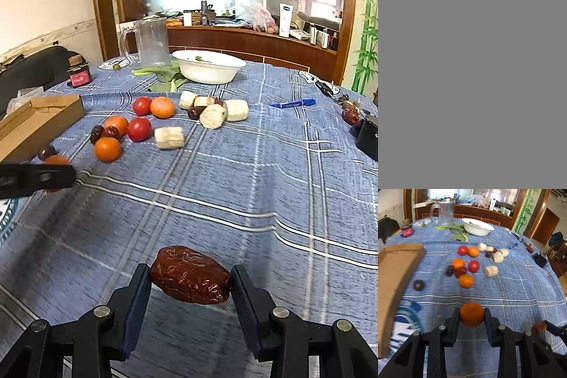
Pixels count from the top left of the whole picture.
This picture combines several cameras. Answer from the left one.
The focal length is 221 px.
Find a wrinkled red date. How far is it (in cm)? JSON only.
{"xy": [192, 275], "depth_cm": 10.3}
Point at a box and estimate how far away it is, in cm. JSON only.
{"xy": [24, 131], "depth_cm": 33.3}
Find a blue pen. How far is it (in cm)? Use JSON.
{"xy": [292, 104], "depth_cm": 33.1}
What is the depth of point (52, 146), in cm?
25.7
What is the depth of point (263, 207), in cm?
19.3
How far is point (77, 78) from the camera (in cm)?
44.7
